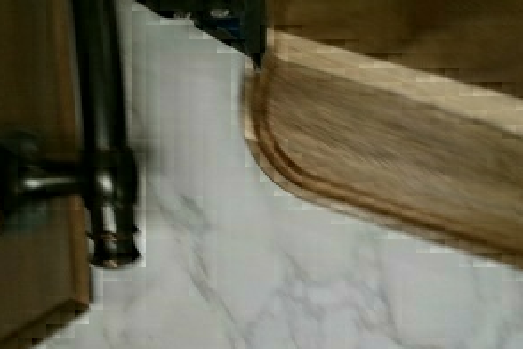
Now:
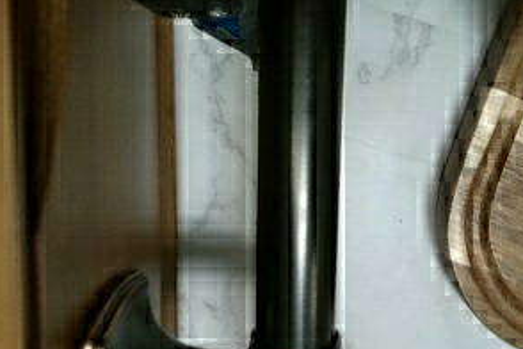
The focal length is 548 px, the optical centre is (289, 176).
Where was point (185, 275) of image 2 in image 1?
hidden
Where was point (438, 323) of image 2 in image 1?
[253, 190]
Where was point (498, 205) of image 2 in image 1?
[272, 100]
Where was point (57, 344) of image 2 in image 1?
out of view
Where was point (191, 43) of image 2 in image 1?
hidden
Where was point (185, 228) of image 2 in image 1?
hidden
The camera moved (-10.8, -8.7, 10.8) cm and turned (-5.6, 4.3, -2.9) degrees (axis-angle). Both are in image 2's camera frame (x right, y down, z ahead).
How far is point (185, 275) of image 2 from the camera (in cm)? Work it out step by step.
Match in image 1: hidden, so can't triangulate
Depth by eye ~ 22.4 cm
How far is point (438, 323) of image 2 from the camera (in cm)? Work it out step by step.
Match in image 1: (253, 190)
Lens distortion: small
Without the rotation = (253, 190) rotated by (5.6, -4.3, 2.9) degrees = (212, 133)
Disparity in x = 212 - 438 = -226 px
Pixels from centre = 212 - 289 = -77 px
Depth = (focal length * move right - pixels from centre * move ahead) / disparity = (548 * (-10.8) - (-77) * 10.8) / (-226) = (-5918.4 - (-831.6)) / (-226) = -5086.8 / (-226) = 22.5 cm
